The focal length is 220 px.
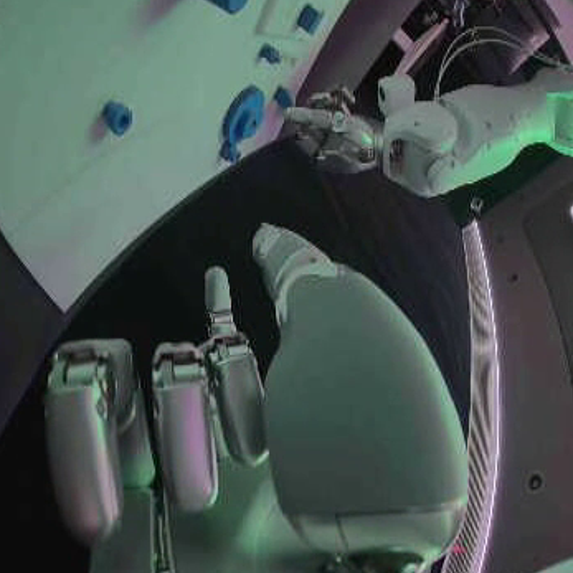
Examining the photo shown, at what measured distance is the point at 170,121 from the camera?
0.150m

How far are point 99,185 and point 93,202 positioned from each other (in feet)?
0.038

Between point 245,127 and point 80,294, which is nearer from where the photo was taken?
point 80,294

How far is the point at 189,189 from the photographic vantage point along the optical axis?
0.253m

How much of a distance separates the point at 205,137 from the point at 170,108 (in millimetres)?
74

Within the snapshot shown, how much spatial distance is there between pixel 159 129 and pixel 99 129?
0.059 meters

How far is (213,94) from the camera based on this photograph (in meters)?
0.174

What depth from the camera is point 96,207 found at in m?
0.129

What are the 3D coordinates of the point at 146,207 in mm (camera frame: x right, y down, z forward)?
(-140, -68, 195)

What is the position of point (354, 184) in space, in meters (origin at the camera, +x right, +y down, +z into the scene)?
(0.369, -0.455, 1.161)

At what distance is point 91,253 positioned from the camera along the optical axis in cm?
15.0

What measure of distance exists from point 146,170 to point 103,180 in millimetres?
46

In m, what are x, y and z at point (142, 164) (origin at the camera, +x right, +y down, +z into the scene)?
(-0.116, -0.084, 0.152)

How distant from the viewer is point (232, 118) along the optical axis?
8.37 inches

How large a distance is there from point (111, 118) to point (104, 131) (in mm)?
23

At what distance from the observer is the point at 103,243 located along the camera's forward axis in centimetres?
16.0

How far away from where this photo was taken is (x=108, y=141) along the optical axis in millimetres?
104

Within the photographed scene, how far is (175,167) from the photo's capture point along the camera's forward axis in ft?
0.655

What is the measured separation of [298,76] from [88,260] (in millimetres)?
322
